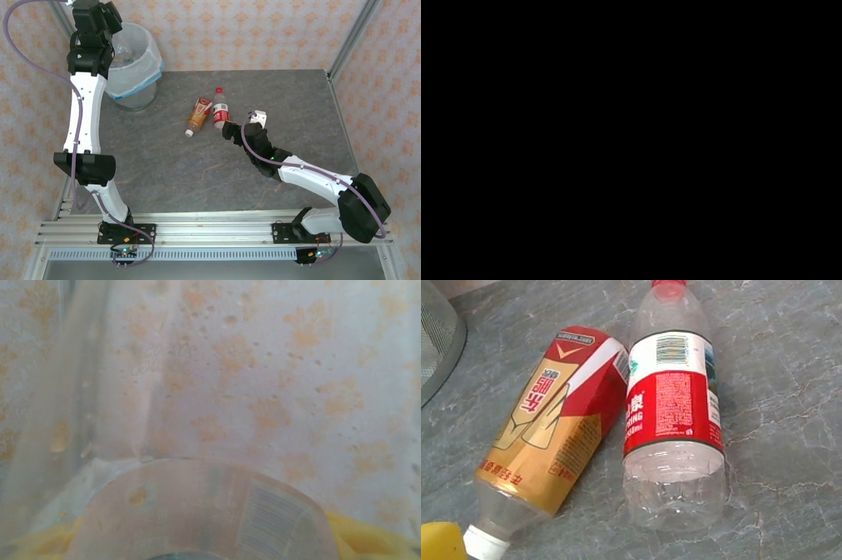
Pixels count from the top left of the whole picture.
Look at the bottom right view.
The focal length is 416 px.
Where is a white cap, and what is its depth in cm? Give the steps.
Position in the image: (486, 545)
Endpoints: (477, 557), (489, 534)
Apparent span = sqrt((489 - 477)^2 + (557 - 534)^2) = 26 px
Real span ≈ 1.6 cm
Depth = focal length * real span / apparent span = 416 * 1.6 / 26 = 25.6 cm
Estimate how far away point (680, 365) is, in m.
0.28
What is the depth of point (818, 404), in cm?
28.6
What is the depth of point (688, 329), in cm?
30.2
